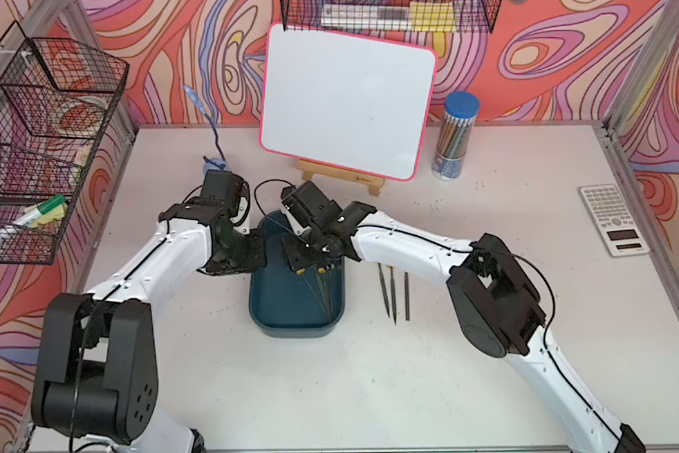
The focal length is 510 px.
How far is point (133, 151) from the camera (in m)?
1.187
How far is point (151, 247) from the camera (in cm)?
57.6
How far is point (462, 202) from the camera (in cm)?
108.8
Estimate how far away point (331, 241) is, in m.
0.744
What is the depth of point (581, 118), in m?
1.264
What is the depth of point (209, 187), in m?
0.741
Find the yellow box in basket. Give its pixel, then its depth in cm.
(423, 21), 84.4 cm
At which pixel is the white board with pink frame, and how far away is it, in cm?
(369, 113), 102.0 cm
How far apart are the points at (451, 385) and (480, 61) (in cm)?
68.2
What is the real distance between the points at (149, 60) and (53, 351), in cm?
80.0
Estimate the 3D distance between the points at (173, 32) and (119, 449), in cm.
81.0
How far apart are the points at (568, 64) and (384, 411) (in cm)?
83.3
